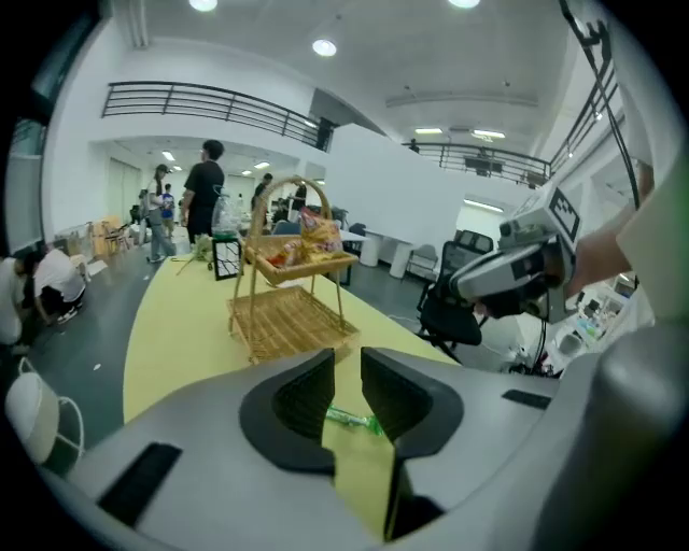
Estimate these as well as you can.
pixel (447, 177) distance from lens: 8 feet
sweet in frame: yes
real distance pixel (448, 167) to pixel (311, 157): 13 feet
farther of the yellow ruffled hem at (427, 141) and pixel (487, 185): not in frame
